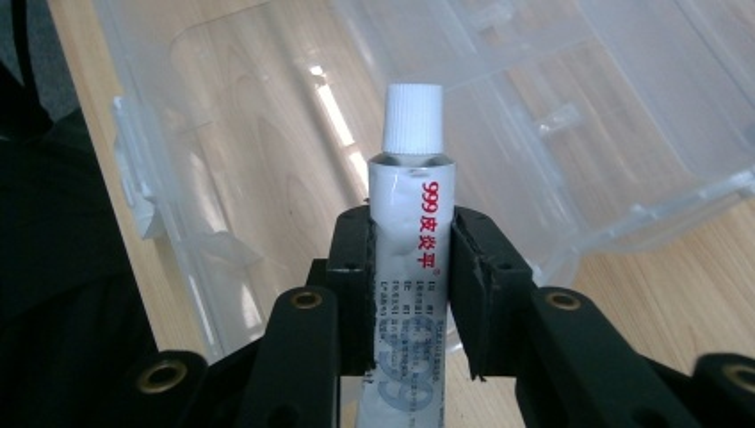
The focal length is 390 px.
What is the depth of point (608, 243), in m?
0.303
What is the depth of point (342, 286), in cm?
7.4
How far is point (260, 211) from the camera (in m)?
0.292
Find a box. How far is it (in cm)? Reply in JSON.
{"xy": [599, 88], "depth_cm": 33.7}
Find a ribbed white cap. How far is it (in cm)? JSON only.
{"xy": [412, 132], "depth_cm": 9.2}
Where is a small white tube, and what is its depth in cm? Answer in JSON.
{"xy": [412, 172], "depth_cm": 8.8}
